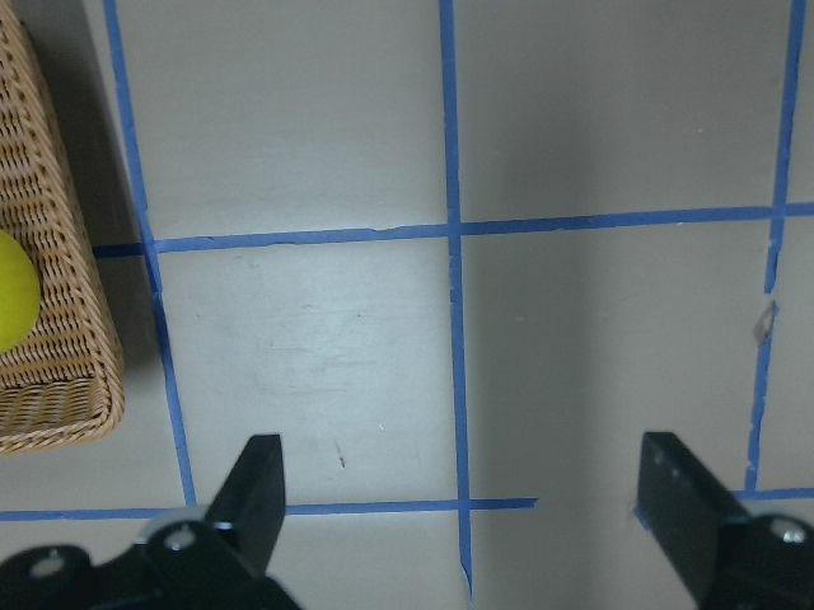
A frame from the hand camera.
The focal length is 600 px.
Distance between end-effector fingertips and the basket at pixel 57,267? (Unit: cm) It measures 41.4 cm.
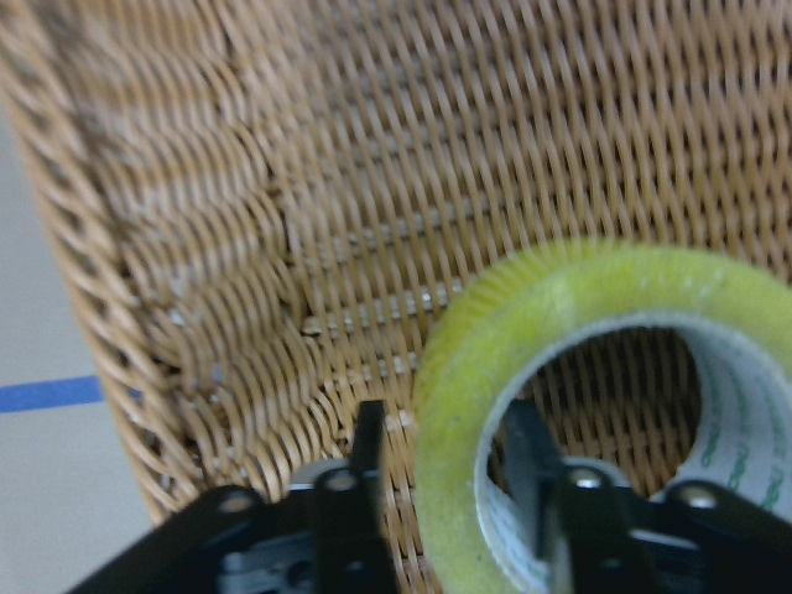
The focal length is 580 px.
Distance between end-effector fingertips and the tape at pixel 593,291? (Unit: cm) It measures 5.7 cm.
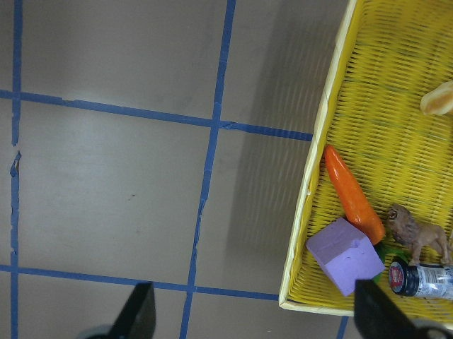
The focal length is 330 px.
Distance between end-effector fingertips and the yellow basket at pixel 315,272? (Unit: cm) It measures 31.7 cm.
